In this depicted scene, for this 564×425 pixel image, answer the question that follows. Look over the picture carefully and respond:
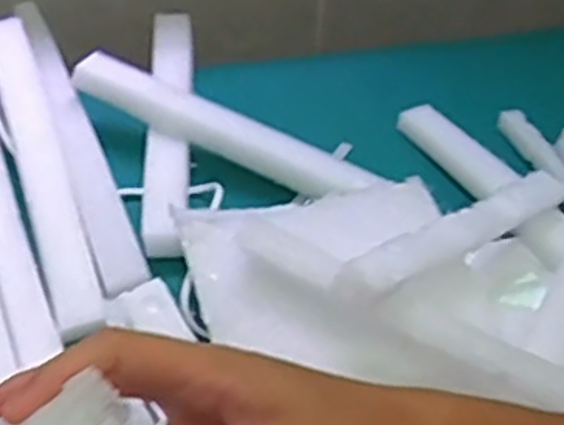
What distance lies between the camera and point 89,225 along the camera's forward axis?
2.009 ft

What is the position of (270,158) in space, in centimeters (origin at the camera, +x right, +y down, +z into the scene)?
(-0.9, -4.1, 66.9)

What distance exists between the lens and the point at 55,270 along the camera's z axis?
0.588 meters

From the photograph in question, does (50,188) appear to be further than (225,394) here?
Yes

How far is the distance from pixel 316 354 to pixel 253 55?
0.552m

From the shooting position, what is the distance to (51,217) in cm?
61.9

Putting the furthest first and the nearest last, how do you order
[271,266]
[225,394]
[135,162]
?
1. [135,162]
2. [271,266]
3. [225,394]

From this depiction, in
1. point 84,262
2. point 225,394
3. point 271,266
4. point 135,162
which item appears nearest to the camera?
point 225,394

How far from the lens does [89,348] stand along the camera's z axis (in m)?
0.313

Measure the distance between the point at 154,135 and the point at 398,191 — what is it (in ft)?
0.660

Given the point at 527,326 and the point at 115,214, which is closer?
the point at 527,326

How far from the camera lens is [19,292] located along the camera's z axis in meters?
0.575

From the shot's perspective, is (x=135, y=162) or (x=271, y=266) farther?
(x=135, y=162)

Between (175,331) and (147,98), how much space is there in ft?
0.725

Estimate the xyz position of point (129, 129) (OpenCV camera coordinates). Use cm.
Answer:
(-12.1, -6.6, 69.3)

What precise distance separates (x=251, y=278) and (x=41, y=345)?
5.36 inches

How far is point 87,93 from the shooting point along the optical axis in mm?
713

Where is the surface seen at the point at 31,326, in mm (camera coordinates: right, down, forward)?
(-157, 71, 554)

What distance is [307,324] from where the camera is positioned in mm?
517

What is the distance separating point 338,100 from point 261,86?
0.077 meters

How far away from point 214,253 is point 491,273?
0.230m

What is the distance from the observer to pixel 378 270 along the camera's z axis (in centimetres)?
48.2

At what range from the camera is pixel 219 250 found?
552 millimetres
